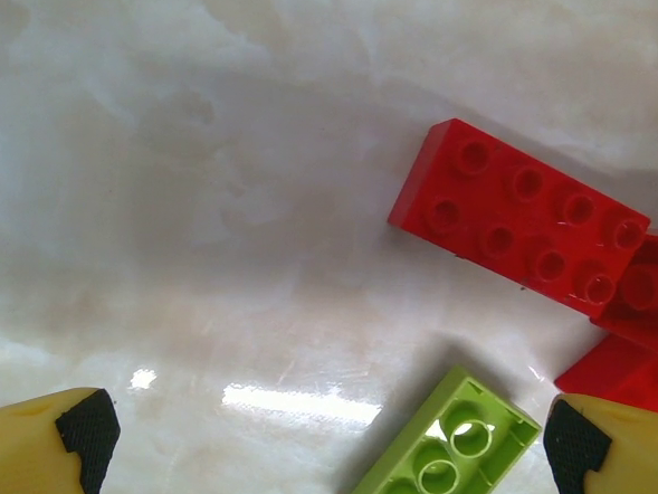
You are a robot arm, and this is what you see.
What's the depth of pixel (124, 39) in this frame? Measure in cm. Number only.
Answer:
12.0
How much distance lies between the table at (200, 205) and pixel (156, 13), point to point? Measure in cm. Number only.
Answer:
5.3
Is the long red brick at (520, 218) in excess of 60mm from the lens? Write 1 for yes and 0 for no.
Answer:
1
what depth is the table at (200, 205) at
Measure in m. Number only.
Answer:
0.128
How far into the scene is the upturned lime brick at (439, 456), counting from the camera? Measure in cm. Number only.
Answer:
13.4
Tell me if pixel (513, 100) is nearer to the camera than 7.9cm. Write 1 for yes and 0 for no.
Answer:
0
